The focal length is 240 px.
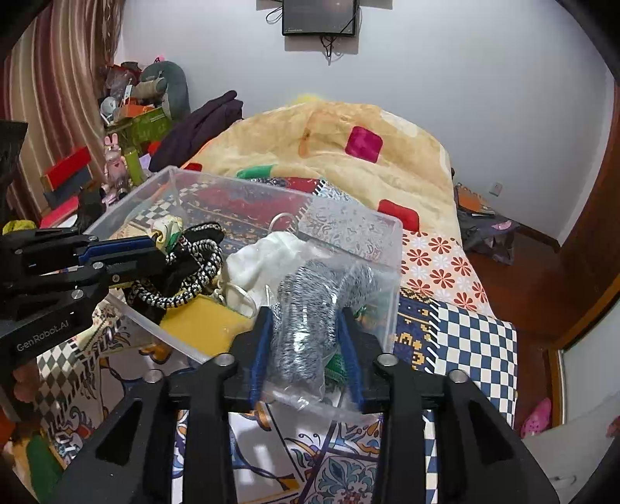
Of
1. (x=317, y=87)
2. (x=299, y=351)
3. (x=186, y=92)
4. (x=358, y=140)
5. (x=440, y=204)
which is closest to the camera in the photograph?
(x=299, y=351)

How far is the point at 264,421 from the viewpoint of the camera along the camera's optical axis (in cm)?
13.8

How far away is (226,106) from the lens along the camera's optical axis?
0.738m

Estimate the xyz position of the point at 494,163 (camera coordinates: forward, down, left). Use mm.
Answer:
(1046, -582, -1189)

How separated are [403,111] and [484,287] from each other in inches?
40.51

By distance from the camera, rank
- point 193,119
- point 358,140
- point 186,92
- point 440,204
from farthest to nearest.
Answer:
1. point 186,92
2. point 193,119
3. point 358,140
4. point 440,204

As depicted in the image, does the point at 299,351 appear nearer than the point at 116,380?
Yes

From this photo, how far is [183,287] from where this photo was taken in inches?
5.89

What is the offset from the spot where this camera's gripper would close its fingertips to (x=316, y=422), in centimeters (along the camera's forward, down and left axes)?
(1.0, 8.0, -0.9)

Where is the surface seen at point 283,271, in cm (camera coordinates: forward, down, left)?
(15.4, 0.9, 1.2)

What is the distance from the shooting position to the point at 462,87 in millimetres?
830

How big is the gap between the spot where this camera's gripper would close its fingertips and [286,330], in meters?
0.028

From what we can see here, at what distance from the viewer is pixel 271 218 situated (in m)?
0.227

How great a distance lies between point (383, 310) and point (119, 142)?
1775 millimetres

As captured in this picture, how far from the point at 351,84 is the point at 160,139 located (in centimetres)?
125.9

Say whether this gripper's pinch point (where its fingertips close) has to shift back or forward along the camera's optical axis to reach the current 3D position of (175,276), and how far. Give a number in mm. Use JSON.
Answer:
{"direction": "forward", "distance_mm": 24}

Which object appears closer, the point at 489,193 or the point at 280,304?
the point at 280,304

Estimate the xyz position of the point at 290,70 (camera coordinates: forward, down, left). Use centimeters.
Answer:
(107.8, -107.9, 6.9)

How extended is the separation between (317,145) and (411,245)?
345 millimetres

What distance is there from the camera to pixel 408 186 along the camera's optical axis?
0.491m

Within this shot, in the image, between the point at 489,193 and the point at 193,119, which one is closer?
the point at 193,119

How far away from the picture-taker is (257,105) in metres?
1.291

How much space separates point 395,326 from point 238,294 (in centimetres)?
9.5

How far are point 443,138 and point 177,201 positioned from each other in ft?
4.671

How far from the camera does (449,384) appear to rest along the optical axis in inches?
2.39

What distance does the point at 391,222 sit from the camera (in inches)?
7.40

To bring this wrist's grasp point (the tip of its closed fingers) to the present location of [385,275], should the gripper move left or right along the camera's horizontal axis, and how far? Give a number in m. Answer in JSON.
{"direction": "right", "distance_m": 0.054}
